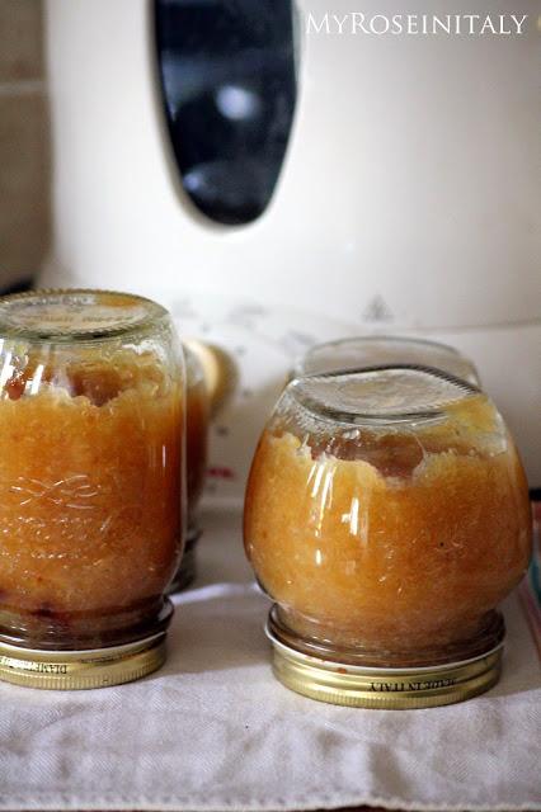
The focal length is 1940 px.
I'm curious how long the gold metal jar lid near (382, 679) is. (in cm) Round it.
Measured end to end, the gold metal jar lid near (382, 679) is approximately 7 centimetres.
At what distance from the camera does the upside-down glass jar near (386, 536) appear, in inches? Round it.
In camera coordinates, the upside-down glass jar near (386, 536) has a depth of 22 inches.
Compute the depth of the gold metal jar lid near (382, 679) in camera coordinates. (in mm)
Along the camera's viewing axis, the gold metal jar lid near (382, 679) is 582 millimetres out.
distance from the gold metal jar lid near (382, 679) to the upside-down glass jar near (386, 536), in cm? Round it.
The segment joining the gold metal jar lid near (382, 679) and the upside-down glass jar near (386, 536) has a length of 5 centimetres.
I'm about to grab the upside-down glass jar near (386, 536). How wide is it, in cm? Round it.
The upside-down glass jar near (386, 536) measures 8 centimetres across.
